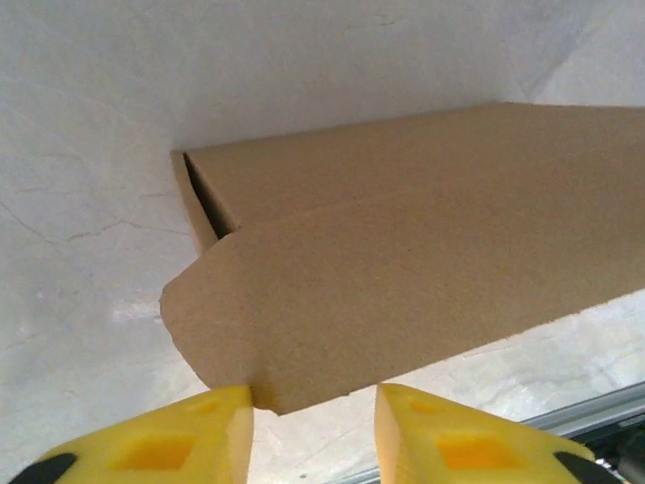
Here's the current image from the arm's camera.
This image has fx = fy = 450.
Question: Is the spot at (528,401) farther from the camera than the spot at (178,200), or is it the other way around?
Answer: The more distant is the spot at (528,401).

Question: What's the range from the camera to the spot at (214,287) (inches)? Roughly is fine.
Answer: It's about 4 inches away.

Question: what is distance between the spot at (178,200) and the spot at (470,113)
[inches] Roughly is fine.
Answer: It comes to 7 inches.

Question: Tell me the distance from the viewpoint to the spot at (470,113). [inches] Roughly is fine.
Answer: Depth: 10 inches.

Question: Tell me the distance between the camera and the spot at (247,87). [inches] Roughly is fine.
Answer: Close to 9 inches.

Question: Say whether the spot at (440,307) sits closer to the lens than the spot at (152,108) does.
Answer: yes

